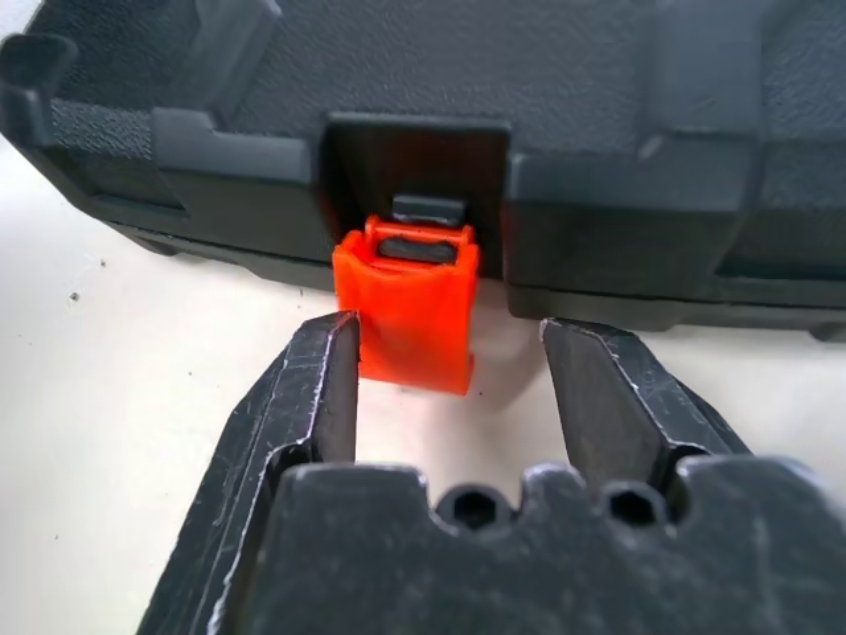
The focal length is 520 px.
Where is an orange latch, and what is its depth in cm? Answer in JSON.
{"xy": [407, 306], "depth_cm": 10.2}
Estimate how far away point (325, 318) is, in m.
0.10
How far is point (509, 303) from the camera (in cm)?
12.4
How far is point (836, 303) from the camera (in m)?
0.10
